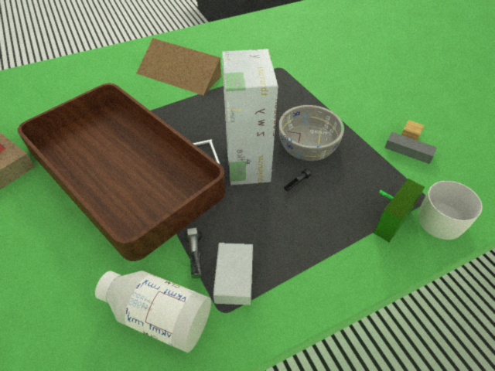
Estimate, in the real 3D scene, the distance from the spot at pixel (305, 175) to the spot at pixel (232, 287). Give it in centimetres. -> 20 centimetres
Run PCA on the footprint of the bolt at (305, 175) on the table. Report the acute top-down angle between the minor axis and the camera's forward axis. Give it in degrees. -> 43 degrees
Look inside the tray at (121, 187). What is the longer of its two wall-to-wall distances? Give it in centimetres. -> 27 centimetres
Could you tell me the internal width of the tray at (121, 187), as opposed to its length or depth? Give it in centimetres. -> 15 centimetres
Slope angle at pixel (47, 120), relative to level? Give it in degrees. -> 90 degrees
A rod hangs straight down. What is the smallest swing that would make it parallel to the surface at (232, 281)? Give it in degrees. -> 90 degrees
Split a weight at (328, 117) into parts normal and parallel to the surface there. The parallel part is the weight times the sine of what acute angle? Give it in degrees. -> 83 degrees
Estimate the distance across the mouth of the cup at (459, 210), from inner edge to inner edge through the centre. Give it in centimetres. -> 6 centimetres
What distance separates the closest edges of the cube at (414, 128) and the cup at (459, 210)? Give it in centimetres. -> 11 centimetres
